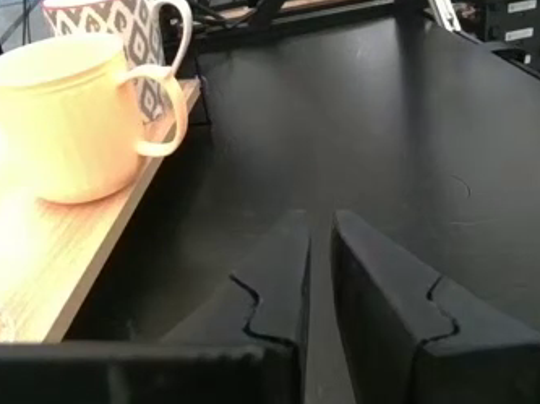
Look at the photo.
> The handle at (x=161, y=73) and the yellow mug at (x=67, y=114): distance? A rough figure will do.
The vector from the handle at (x=161, y=73) to the yellow mug at (x=67, y=114) has a length of 6 cm.
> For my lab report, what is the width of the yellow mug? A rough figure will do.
To fit around the yellow mug, the fingers should spread 11 cm.
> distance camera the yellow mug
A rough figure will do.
The depth of the yellow mug is 30 cm.
